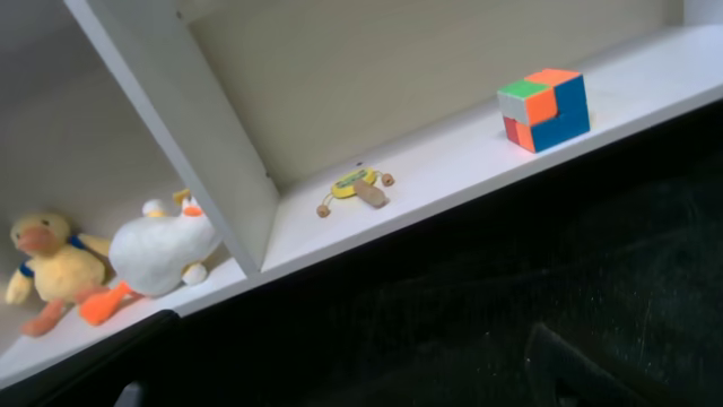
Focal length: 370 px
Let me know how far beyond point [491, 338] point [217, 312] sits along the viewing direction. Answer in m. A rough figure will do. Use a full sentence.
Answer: In this image, point [217, 312] is behind point [491, 338] by roughly 0.18 meters.
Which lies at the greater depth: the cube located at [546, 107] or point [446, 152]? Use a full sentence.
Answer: Looking at the cube located at [546, 107] and point [446, 152], the one further back is point [446, 152].
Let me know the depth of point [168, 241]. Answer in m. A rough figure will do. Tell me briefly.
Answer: The z-distance from the camera to point [168, 241] is 0.33 meters.
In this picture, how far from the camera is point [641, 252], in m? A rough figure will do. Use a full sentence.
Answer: From the viewpoint of this photo, point [641, 252] is 0.29 meters away.
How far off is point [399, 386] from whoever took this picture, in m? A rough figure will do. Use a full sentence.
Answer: The distance from the camera to point [399, 386] comes out to 0.28 meters.
